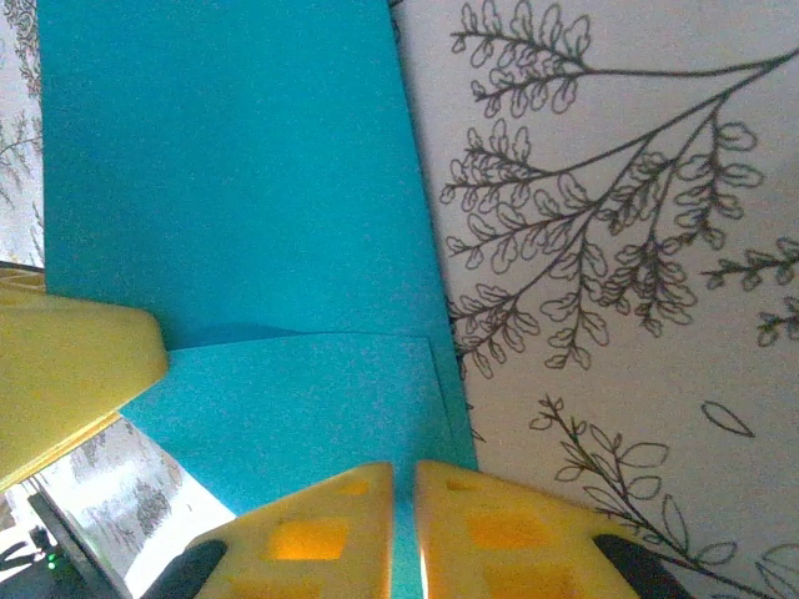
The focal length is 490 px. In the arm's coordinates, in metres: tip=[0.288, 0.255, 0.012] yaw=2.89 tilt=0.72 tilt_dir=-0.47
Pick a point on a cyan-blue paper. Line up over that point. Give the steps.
Cyan-blue paper: pixel (234, 194)
Spot straight below the gripper: (415, 480)
Gap right in the picture ~ -0.036 m
Gap up in the picture ~ 0.054 m
Picture right, in the arm's axes = (cos(yaw), sin(yaw)) = (cos(2.89), sin(2.89)) = (-0.969, 0.249)
Picture up, in the arm's axes = (-sin(yaw), cos(yaw)) = (-0.249, -0.969)
Move = gap right * picture right + gap up * picture up = -0.036 * (-0.969, 0.249) + 0.054 * (-0.249, -0.969) = (0.021, -0.061) m
New position = tip + move = (0.288, 0.255) + (0.021, -0.061) = (0.309, 0.194) m
Length of the move = sqrt(0.021**2 + (-0.061)**2) = 0.065 m
Lined up before moving (within 0.02 m)? 0.065 >= 0.02, so no
